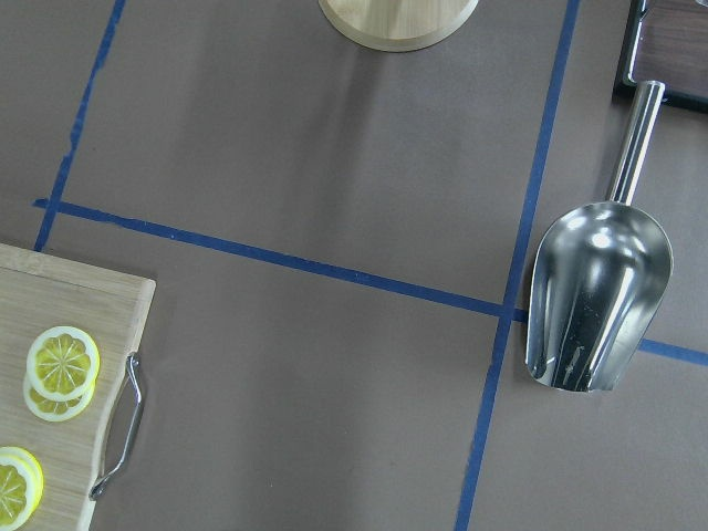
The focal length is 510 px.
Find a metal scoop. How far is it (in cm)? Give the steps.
Location: (603, 266)
Endpoints: (562, 217), (671, 261)
Apparent size = sqrt((671 - 562)^2 + (261 - 217)^2) = 118 px
Actual size: about 8.3 cm
Distance = focal length * actual size / apparent size = 510 * 8.3 / 118 = 35.9 cm
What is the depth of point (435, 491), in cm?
40.1
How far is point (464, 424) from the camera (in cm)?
40.7
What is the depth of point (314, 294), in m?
0.427
